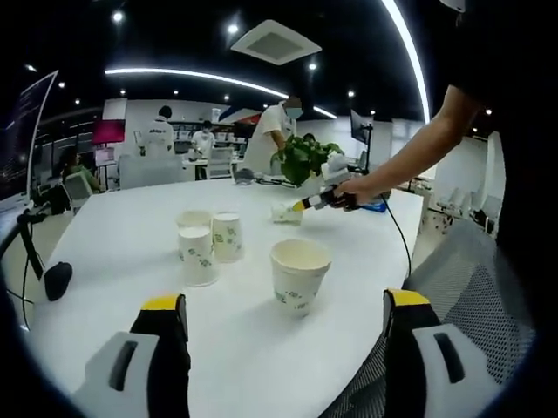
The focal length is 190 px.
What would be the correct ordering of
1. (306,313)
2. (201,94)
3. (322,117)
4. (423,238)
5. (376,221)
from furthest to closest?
(322,117) > (201,94) > (423,238) > (376,221) > (306,313)

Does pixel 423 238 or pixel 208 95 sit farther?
pixel 208 95

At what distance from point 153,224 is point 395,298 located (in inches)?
22.55

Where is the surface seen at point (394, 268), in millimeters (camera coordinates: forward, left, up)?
(339, -248, -135)

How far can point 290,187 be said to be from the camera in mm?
1108

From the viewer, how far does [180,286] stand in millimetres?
247

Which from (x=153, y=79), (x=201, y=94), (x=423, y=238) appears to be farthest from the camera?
(x=201, y=94)

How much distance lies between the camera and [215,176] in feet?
9.746

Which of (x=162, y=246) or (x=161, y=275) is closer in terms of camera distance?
(x=161, y=275)

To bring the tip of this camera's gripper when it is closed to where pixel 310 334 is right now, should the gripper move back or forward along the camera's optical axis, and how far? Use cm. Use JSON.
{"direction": "forward", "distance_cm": 6.9}

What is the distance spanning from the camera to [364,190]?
16.39 inches

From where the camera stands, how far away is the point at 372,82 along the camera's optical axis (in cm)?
314.3

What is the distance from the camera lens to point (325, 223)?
0.583 m

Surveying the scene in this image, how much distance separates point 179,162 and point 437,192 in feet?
19.160

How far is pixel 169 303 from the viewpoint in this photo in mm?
77

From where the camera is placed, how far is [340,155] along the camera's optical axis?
445 millimetres

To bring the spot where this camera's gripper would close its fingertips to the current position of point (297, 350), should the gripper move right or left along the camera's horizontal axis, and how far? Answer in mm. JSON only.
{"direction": "right", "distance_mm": 20}

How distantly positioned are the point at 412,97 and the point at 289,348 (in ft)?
17.286

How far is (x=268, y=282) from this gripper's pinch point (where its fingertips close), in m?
0.186

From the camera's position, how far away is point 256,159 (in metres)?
1.592

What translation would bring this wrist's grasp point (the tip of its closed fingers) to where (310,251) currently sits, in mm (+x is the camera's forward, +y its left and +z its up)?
(115, -40, -7)

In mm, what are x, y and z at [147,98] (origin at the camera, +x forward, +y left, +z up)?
(3327, 3679, 2971)

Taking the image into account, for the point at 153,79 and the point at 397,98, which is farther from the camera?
the point at 397,98

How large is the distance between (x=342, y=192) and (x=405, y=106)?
5.525 meters

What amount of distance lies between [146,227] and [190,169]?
2528 millimetres

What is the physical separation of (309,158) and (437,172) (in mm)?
5397

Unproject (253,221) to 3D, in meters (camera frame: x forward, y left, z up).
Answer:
(0.550, 0.089, -0.041)
